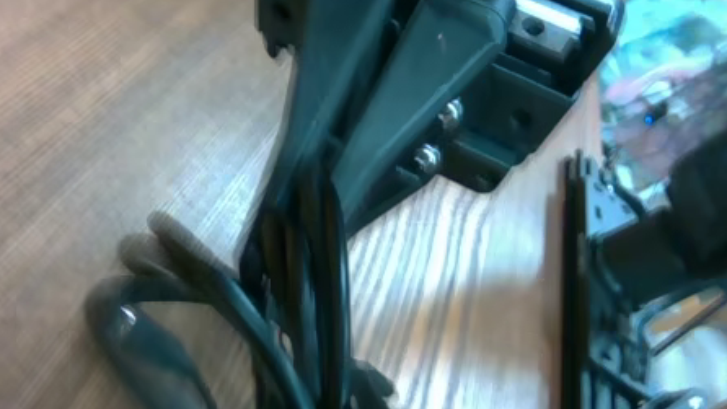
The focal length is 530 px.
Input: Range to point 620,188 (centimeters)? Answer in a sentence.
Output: I'd say 51.1 centimetres.
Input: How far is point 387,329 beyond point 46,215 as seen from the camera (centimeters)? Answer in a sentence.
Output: The gap is 7.9 centimetres.
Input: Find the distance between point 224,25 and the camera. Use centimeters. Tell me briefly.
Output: About 36.8 centimetres.
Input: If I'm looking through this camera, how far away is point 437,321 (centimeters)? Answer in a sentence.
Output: It's about 34.1 centimetres away.
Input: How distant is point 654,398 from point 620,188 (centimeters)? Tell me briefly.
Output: About 20.6 centimetres, straight-line.
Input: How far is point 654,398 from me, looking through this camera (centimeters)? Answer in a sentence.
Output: The camera is 37.4 centimetres from point 654,398.
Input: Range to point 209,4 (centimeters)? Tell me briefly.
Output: Approximately 37.0 centimetres.
